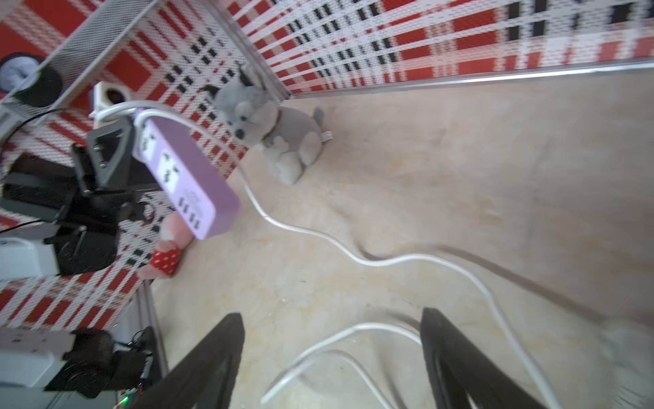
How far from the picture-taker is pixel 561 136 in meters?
0.286

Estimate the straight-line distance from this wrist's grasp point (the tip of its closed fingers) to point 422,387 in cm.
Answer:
21.7

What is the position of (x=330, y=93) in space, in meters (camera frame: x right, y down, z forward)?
(0.004, -0.307, 0.699)

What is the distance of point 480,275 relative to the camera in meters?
0.260

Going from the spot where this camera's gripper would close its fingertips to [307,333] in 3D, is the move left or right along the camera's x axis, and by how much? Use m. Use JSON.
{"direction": "left", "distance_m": 0.032}

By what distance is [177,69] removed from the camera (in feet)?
2.164

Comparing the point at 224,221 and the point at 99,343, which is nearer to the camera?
the point at 224,221

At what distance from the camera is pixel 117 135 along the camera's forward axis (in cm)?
27.6

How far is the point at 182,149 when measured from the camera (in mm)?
244

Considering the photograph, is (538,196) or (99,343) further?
(99,343)

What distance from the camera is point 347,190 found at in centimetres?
44.1

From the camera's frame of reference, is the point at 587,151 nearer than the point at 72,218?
Yes

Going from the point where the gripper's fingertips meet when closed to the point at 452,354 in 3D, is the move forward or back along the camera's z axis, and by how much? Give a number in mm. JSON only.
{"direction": "back", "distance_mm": 22}

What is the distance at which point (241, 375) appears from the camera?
1.188ft

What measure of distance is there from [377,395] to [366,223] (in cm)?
20.8

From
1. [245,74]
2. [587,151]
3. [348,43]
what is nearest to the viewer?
[587,151]

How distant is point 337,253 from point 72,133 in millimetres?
701

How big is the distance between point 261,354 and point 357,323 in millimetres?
172

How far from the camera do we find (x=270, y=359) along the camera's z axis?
349mm

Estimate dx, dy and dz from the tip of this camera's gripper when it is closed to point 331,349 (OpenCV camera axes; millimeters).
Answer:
(2, 135, 212)

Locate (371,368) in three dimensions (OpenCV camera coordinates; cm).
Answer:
(5.0, 18.5, 27.2)

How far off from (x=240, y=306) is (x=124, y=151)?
12.10 inches

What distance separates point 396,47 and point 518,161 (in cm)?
34.4

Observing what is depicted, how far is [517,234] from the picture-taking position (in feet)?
0.854

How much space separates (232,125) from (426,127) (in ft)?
1.175

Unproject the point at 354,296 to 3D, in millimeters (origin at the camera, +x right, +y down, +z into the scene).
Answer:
(36, 127, 328)

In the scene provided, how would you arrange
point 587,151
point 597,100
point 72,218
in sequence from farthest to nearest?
point 72,218
point 597,100
point 587,151
